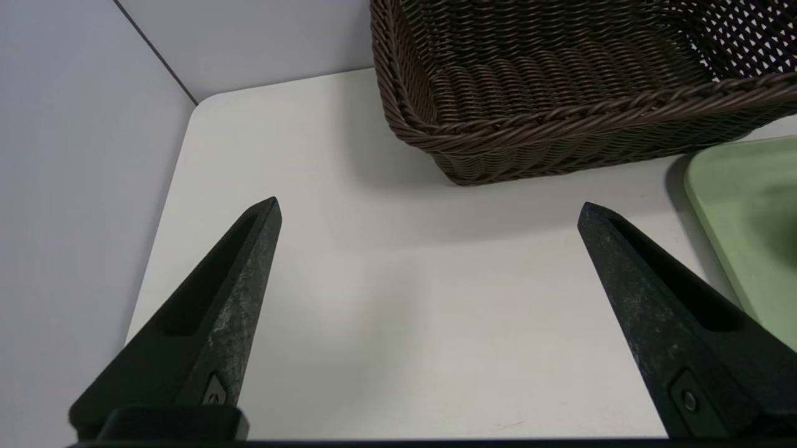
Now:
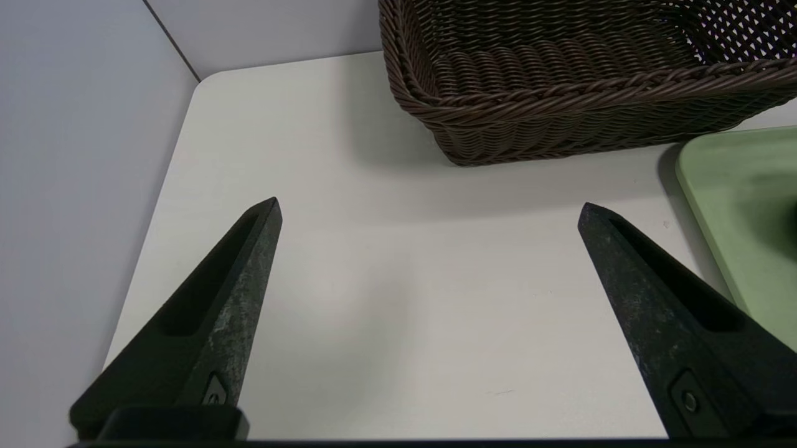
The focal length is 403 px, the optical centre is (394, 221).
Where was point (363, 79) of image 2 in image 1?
[360, 97]
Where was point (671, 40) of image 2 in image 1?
[675, 45]
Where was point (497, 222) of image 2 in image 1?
[501, 244]
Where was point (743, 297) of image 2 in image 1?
[760, 319]
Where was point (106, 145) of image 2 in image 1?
[103, 178]
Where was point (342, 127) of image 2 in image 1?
[341, 148]
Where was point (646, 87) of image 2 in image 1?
[651, 107]
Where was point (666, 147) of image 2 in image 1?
[673, 159]
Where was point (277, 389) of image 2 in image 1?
[282, 425]
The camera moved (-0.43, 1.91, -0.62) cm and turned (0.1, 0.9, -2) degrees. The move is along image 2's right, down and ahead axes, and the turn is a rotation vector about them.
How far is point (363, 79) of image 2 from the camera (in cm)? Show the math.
In image 1: (360, 97)
Lens distortion: small
Without the rotation = (360, 97) rotated by (-0.1, -0.9, 2) degrees = (358, 96)
Disparity in y = 96 - 79 = 17 px
Pixels from centre = 96 - 221 = -125 px
Depth = (focal length × move down - pixels from centre × move ahead) / disparity = (403 × 1.91 - (-125) × (-0.62)) / 17 = (769.73 - 77.5) / 17 = 692.23 / 17 = 40.7 cm
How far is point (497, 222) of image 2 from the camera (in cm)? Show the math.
In image 1: (501, 244)
Lens distortion: small
Without the rotation = (501, 244) rotated by (-0.1, -0.9, 2) degrees = (493, 248)
Disparity in y = 248 - 222 = 26 px
Pixels from centre = 248 - 221 = 27 px
Depth = (focal length × move down - pixels from centre × move ahead) / disparity = (403 × 1.91 - 27 × (-0.62)) / 26 = (769.73 - (-16.74)) / 26 = 786.47 / 26 = 30.2 cm
